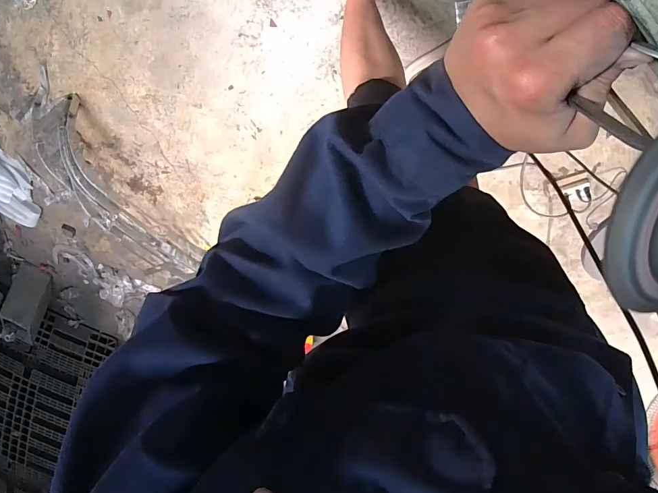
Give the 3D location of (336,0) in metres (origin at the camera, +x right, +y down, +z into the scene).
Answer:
(-0.022, -0.633, 0.952)

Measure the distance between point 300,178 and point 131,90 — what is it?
120.7 cm

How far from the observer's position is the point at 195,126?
1.276m

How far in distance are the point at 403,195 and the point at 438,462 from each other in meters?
0.142

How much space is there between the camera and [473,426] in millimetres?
170

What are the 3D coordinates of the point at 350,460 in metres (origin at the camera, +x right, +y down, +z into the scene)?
(0.005, 0.097, 0.173)

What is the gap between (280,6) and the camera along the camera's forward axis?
38.19 inches

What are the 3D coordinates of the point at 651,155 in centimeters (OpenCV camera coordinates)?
(9.7, -3.1, 9.9)

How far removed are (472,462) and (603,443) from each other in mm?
103

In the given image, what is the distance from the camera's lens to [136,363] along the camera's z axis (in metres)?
0.217

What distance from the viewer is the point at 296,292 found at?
25.6 cm

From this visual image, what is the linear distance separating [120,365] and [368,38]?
2.270 feet

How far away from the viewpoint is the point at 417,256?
1.249 ft

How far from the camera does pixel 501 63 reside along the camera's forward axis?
0.505 feet

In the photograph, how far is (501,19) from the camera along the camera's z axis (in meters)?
0.155

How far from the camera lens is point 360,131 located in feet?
0.805
